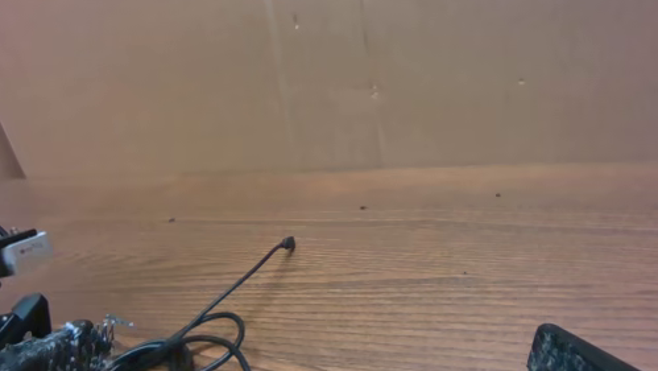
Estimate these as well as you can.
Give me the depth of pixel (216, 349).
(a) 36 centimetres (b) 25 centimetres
(a) 36 centimetres
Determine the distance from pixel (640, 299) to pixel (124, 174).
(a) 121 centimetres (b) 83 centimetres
(b) 83 centimetres
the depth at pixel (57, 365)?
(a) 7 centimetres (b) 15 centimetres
(a) 7 centimetres
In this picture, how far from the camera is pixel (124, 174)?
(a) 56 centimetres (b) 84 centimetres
(b) 84 centimetres
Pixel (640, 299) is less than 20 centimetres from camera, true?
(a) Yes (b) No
(b) No
